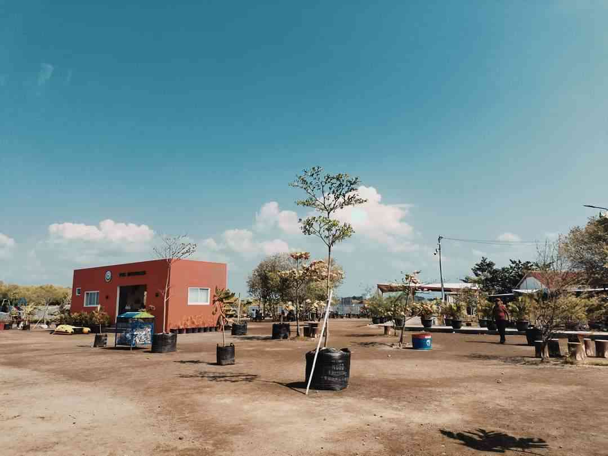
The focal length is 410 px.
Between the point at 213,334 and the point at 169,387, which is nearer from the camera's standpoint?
the point at 169,387

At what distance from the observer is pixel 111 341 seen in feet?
74.5

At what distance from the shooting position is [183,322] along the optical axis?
2891 cm

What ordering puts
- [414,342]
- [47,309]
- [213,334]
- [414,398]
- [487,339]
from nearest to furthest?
[414,398] → [414,342] → [487,339] → [213,334] → [47,309]

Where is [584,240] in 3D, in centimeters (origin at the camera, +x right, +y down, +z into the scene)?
(2170, 98, 3167)

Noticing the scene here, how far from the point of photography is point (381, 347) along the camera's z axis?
19.6 meters

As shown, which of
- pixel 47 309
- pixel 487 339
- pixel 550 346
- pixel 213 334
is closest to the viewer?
pixel 550 346

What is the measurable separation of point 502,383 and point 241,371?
7.16m

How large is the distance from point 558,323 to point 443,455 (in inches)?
479

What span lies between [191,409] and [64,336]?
23.4 meters

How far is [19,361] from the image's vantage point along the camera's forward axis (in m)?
14.9

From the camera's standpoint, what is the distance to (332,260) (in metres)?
56.3

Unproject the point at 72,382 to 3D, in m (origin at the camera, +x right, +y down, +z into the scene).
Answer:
(-6.02, 4.02, 10.62)

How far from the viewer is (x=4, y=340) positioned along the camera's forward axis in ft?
77.4

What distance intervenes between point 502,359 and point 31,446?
1481 cm

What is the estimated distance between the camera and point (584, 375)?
38.5 feet

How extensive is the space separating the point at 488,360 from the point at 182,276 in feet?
69.5

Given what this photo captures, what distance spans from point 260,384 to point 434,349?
36.8 feet

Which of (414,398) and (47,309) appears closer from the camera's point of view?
(414,398)

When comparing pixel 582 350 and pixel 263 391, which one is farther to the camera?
pixel 582 350

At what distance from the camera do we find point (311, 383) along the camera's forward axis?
9711 millimetres

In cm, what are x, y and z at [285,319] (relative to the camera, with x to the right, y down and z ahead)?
(-225, 1124, 5022)

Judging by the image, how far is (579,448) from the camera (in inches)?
226
